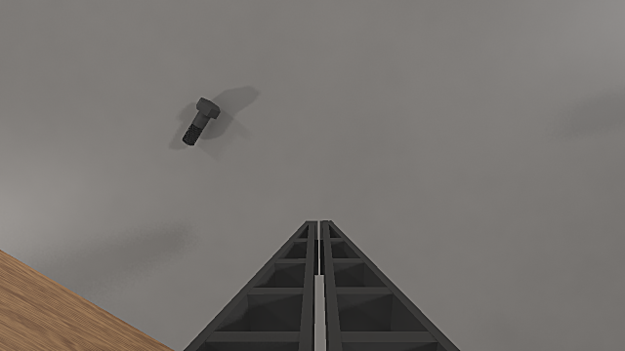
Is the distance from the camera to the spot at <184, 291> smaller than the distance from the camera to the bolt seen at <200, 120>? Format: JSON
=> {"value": false}
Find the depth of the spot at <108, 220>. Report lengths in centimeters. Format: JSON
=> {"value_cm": 19.2}
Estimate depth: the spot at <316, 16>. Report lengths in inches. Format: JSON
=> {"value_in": 6.1}
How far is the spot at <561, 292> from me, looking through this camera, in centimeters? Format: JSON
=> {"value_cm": 19.7}
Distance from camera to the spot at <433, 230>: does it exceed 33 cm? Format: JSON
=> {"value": false}
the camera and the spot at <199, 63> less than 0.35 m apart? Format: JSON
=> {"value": true}
